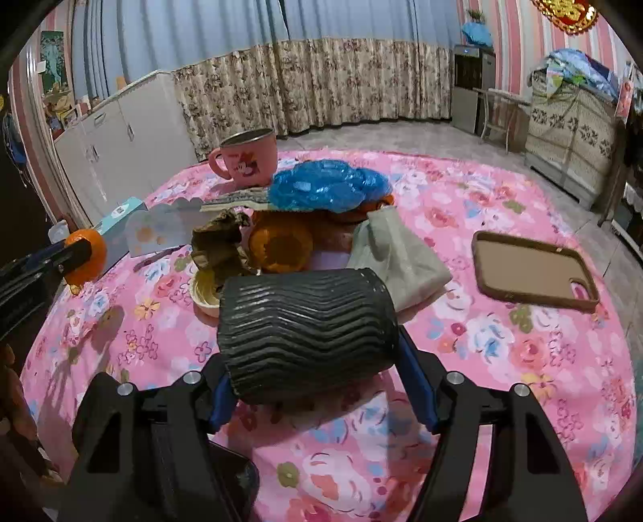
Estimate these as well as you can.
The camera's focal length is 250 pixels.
Along the viewing direction, how far away is the spot at pixel (245, 207)? Roughly is fine.
about 17cm

What's the depth of the spot at pixel (530, 317) in this frame? Roughly is fine.
about 14cm

What depth would a depth sensor at the camera report for the spot at pixel (332, 55)? Roughly is fine.
about 166cm

